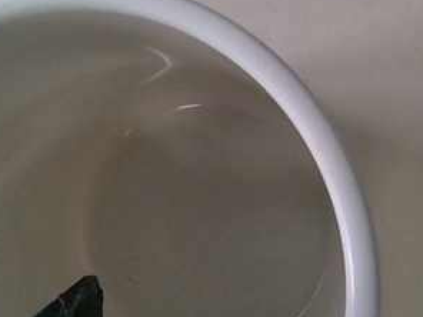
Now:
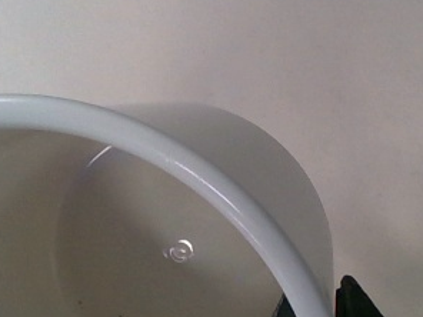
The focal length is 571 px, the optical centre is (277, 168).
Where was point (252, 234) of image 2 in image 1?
moved
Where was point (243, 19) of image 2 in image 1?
out of view
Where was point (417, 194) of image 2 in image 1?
out of view
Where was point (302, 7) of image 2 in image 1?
out of view
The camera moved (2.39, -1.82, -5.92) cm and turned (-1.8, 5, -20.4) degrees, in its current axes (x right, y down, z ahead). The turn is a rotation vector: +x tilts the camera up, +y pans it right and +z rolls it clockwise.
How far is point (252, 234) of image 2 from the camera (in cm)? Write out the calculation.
Same point in image 1: it moved, so can't triangulate
Depth ≈ 7.4 cm
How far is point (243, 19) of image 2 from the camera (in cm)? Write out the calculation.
Same point in image 1: out of view, so can't triangulate
Depth ≈ 22.8 cm
